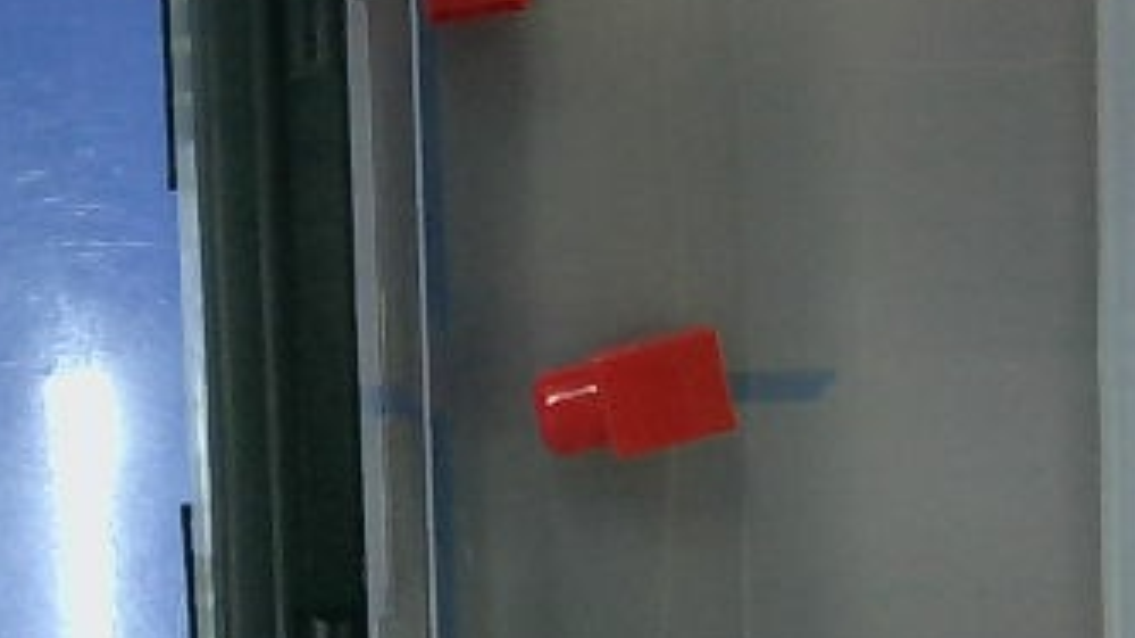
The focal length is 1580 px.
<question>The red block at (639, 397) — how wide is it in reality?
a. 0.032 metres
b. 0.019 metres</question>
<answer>a</answer>
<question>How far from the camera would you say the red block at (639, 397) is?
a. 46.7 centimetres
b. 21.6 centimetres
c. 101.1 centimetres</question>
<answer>a</answer>
